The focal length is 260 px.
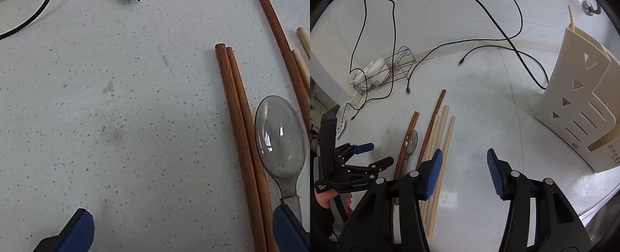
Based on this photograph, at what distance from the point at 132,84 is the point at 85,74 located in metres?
0.034

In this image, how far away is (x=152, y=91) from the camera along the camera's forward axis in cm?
16.4

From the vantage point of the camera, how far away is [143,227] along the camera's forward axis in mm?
132

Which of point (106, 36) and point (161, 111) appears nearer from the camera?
point (161, 111)

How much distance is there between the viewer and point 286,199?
12.6 centimetres

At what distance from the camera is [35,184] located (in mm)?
144

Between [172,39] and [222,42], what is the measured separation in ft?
0.119

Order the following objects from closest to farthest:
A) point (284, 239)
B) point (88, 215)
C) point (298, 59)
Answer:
point (284, 239) → point (88, 215) → point (298, 59)

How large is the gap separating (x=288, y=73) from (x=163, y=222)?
131 mm

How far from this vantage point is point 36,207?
13.8 cm

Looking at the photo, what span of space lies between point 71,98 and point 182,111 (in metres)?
0.072

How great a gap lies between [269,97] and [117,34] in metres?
0.115

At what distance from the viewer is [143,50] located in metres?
0.177

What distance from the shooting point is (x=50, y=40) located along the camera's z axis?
7.36 inches

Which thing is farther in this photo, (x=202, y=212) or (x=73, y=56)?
(x=73, y=56)

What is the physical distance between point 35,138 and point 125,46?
87mm

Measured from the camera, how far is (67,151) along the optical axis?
15.1 cm

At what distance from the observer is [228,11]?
0.191 m

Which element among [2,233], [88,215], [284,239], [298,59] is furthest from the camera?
[298,59]

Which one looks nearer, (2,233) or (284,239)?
(284,239)

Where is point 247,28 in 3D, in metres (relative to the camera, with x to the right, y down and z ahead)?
(0.069, -0.077, 0.183)

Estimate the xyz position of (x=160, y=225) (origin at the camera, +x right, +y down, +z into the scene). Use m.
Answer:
(0.002, 0.053, 0.132)

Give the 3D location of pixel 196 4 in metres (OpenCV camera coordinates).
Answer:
(0.032, -0.100, 0.195)
